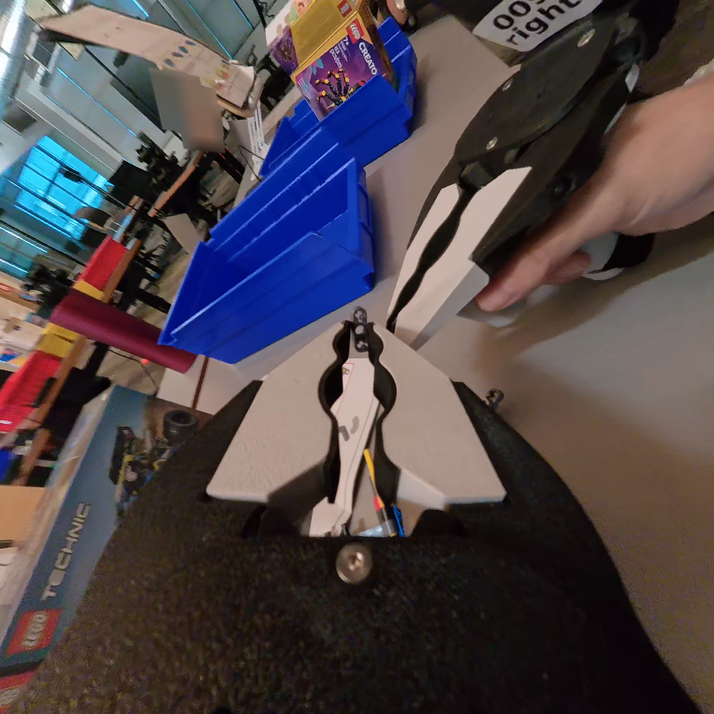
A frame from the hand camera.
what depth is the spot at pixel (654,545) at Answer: Looks like 5.4 in.
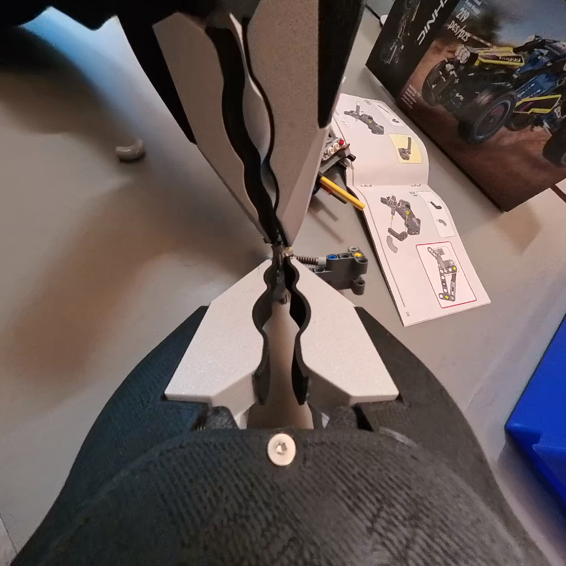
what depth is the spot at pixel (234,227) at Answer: Looks like 7.0 in.
